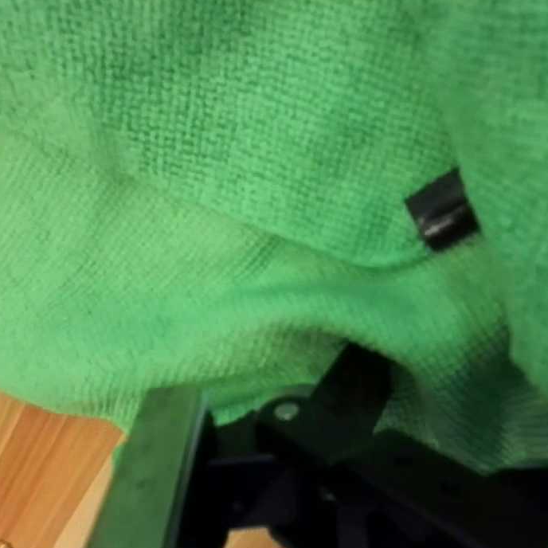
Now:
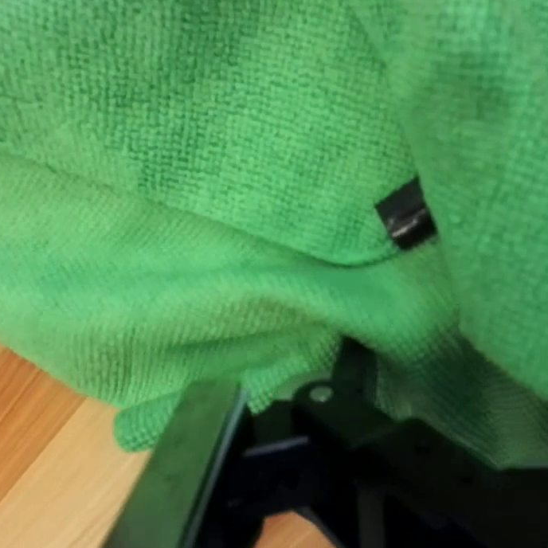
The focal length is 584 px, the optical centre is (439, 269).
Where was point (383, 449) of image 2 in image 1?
on the gripper
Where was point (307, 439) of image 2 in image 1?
on the gripper
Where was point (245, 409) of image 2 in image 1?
on the gripper
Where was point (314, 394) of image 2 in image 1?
on the gripper
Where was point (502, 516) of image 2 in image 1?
on the gripper
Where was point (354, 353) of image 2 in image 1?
on the gripper
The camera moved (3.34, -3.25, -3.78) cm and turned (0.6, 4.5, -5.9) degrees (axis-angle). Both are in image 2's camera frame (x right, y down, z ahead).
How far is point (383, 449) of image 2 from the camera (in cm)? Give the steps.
In image 1: it moves with the camera, so can't triangulate
Estimated depth ~ 9.0 cm
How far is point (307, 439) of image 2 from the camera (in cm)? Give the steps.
In image 1: it moves with the camera, so can't triangulate
Estimated depth ~ 11.0 cm
